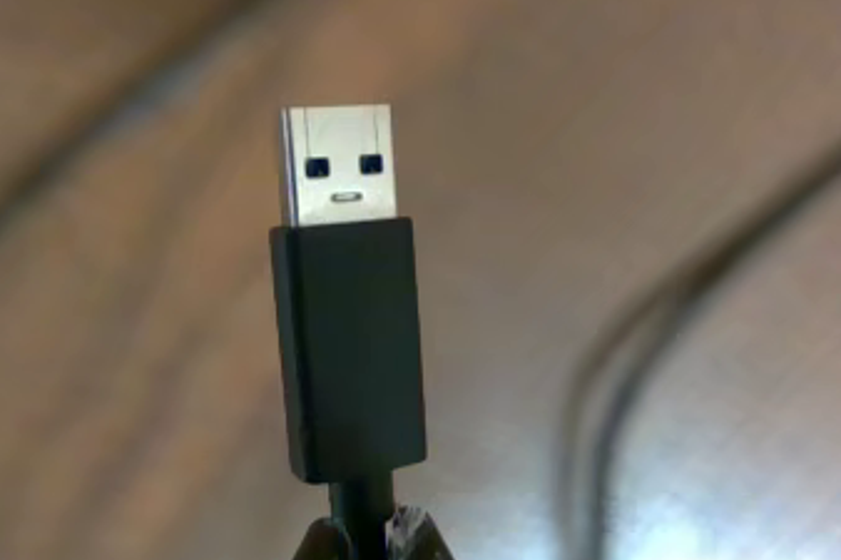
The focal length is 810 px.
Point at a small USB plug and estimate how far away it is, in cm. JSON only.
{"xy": [339, 177], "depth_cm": 9.0}
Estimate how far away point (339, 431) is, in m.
0.091
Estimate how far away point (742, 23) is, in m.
0.182
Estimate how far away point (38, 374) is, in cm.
21.3
